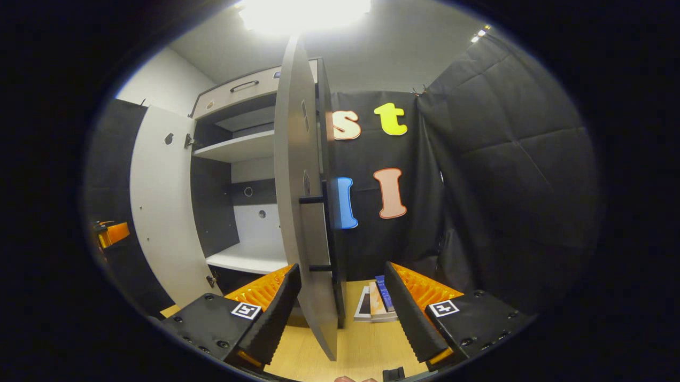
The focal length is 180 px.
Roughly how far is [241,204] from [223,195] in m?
0.105

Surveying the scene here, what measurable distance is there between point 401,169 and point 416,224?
0.388 metres

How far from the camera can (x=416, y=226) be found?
936mm

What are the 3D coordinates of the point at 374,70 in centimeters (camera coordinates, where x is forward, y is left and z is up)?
(101.2, -26.5, 107.5)

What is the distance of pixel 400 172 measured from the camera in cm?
95.2

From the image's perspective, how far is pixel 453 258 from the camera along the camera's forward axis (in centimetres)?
72.9

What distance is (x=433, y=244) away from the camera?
0.864m

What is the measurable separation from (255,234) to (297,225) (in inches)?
26.85

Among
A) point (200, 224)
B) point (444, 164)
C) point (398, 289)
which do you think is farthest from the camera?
point (444, 164)

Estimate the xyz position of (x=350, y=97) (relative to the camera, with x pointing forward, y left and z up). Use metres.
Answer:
(1.004, -0.072, 0.721)

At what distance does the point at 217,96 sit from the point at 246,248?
72.3cm

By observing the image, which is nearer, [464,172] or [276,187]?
[276,187]

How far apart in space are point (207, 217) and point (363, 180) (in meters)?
0.810

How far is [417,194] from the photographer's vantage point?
0.946 m

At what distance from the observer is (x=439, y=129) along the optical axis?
800 mm

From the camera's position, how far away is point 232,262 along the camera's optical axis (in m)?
0.488

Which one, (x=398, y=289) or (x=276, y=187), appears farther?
(x=276, y=187)

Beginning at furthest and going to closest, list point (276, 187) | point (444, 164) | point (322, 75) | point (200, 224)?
point (444, 164)
point (200, 224)
point (322, 75)
point (276, 187)

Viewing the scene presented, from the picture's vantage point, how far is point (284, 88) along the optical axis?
15.6 centimetres

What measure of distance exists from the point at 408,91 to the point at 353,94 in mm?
427

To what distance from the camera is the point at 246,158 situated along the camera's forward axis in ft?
2.203

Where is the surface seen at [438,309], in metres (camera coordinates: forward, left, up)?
(0.057, -0.051, -0.070)

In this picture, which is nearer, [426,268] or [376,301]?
[376,301]
